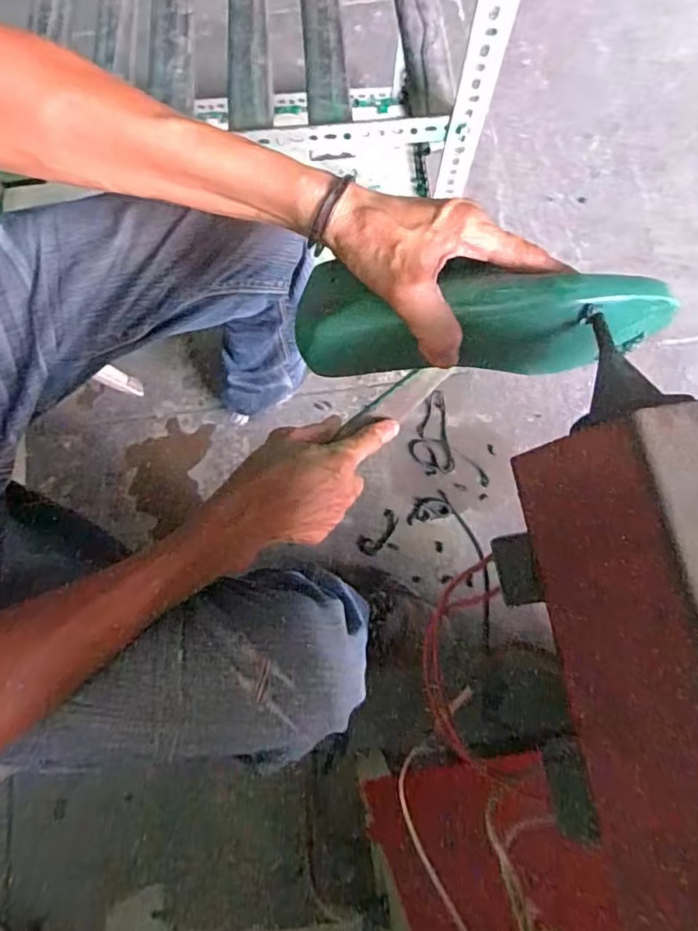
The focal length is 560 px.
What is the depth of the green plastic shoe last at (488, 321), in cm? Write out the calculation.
Endpoints: (296, 319), (673, 319)
Actual span: about 22.9 cm
Span in the image = 673 - 296 = 377 px
Distance from the camera = focal length * actual span / span in the image = 560 * 22.9 / 377 = 34.0 cm
